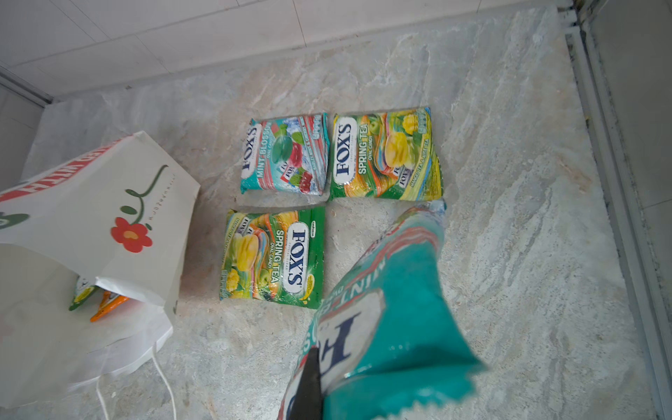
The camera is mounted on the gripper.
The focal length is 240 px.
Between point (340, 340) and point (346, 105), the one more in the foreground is point (340, 340).
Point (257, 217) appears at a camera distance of 14.4 inches.
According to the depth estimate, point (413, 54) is 15.6 inches from the camera.
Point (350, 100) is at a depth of 16.0 inches.
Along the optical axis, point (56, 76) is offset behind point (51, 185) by 13.9 inches.
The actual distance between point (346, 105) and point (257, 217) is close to 9.2 inches.
